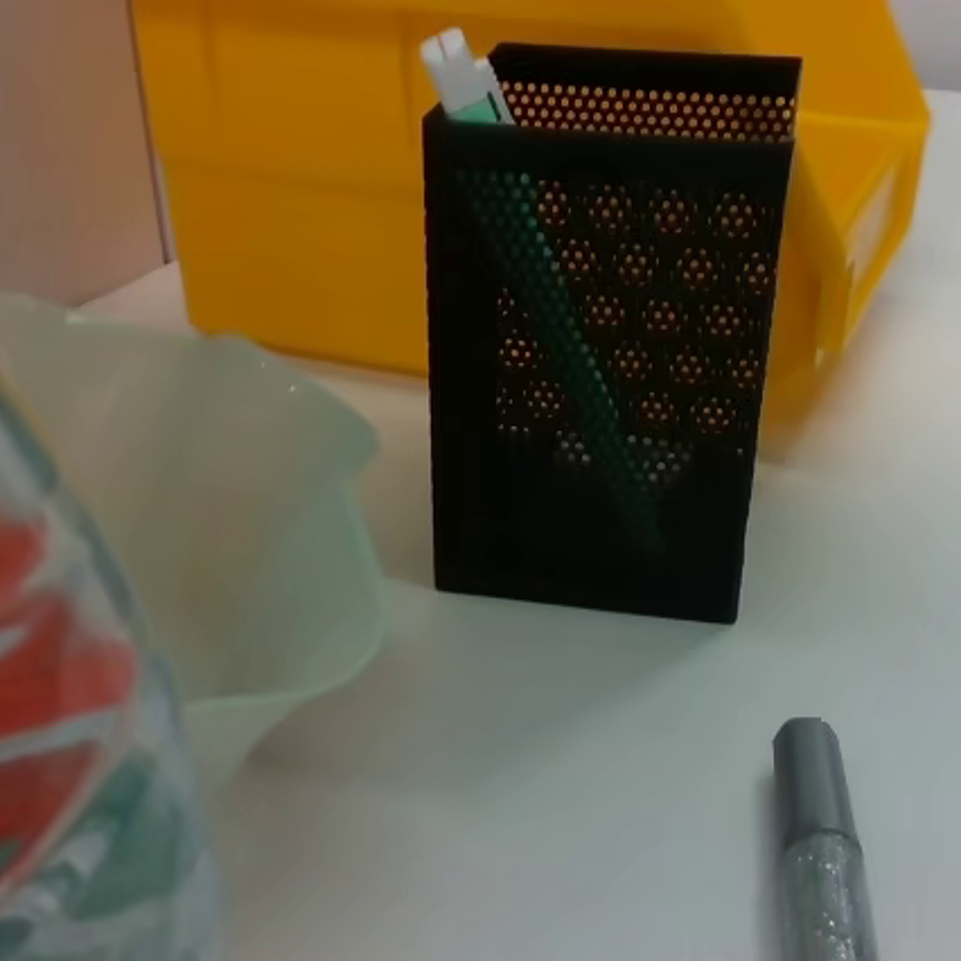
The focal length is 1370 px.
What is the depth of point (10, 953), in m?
0.094
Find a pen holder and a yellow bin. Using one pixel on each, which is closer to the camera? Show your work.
Pen holder: at (598, 337), depth ≈ 28.5 cm
Yellow bin: at (307, 161), depth ≈ 39.6 cm
Depths: 28.5 < 39.6
Closer to the camera: pen holder
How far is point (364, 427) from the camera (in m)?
0.279
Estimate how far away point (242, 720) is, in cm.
20.0
